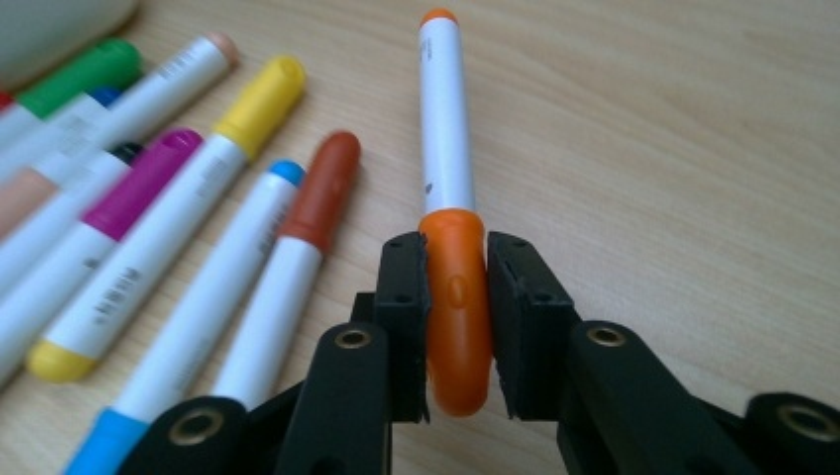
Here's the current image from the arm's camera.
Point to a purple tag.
I'd need a view that shows the purple tag, and this one doesn't.
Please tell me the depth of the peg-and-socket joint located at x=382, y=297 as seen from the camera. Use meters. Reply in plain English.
I can't see the peg-and-socket joint here.
Locate a brown-capped marker and estimate the distance from the camera (meters).
x=298, y=248, 0.132 m
Give the pixel coordinates of a blue-tipped marker.
x=214, y=325
How wide must the gripper open to fit around the yellow marker located at x=159, y=218, in meters? Reply in plain English.
Roughly 0.015 m.
Give a pixel on the table, and its distance along the optical axis in meters.
x=692, y=149, 0.164 m
